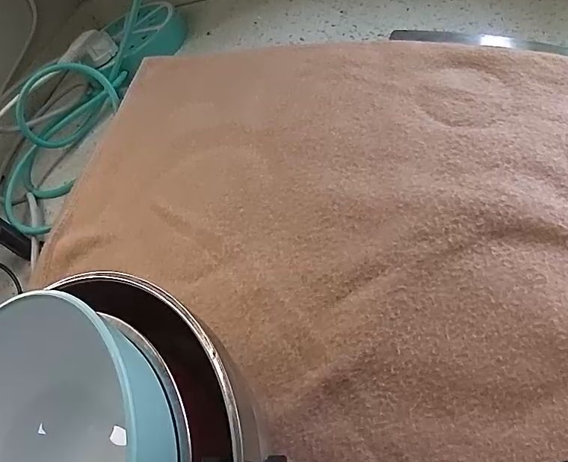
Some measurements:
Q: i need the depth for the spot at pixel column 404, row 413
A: ~6.4 inches
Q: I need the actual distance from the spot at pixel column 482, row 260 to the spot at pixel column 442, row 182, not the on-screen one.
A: ~1.7 inches
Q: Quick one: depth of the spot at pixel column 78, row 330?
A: ~5.2 inches
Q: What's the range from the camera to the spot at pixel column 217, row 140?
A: ~10.8 inches
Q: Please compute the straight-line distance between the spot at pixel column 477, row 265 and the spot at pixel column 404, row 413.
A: ~2.7 inches
